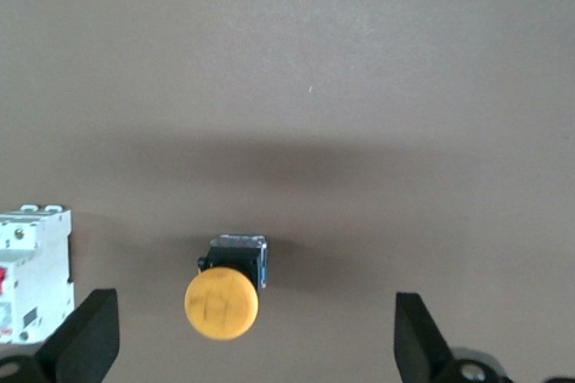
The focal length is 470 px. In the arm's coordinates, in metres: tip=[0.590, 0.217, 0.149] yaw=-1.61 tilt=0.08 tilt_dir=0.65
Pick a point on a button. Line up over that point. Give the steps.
Button: at (223, 302)
Going straight down, the gripper lands at: (285, 208)
Gap right in the picture: about -0.030 m
Gap up in the picture: about -0.034 m
Picture right, in the arm's axes = (cos(yaw), sin(yaw)) = (cos(-1.61), sin(-1.61)) = (-0.039, -0.999)
Picture up, in the arm's axes = (-sin(yaw), cos(yaw)) = (0.999, -0.039)
Move = gap right * picture right + gap up * picture up = -0.030 * (-0.039, -0.999) + (-0.034) * (0.999, -0.039) = (-0.033, 0.031) m
Target = tip + move = (0.590, 0.217) + (-0.033, 0.031) = (0.557, 0.248) m
Distance to move = sqrt((-0.033)^2 + 0.031^2) = 0.045 m
Lined up before the move (within 0.02 m)? 0.045 >= 0.02, so no
